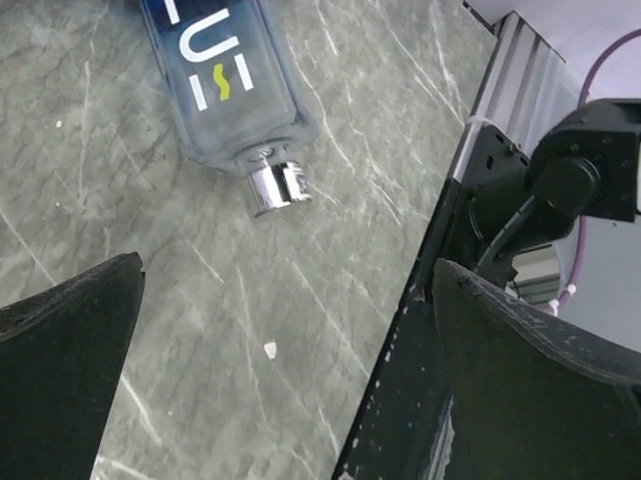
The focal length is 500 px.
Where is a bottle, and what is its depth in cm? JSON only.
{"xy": [244, 126], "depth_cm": 23.8}
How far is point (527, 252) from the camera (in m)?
0.455
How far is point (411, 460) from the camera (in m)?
0.332
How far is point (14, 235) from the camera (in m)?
0.258
